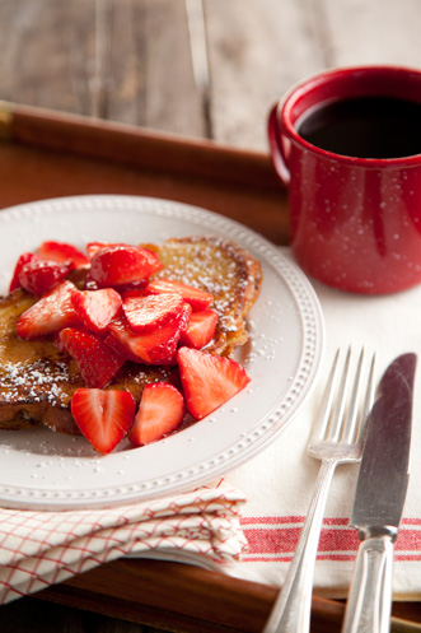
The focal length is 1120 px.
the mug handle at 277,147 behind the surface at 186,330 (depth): 104 millimeters
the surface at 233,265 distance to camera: 581 millimeters
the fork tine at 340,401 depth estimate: 516 millimeters
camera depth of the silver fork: 494 millimeters
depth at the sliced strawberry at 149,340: 508 millimeters
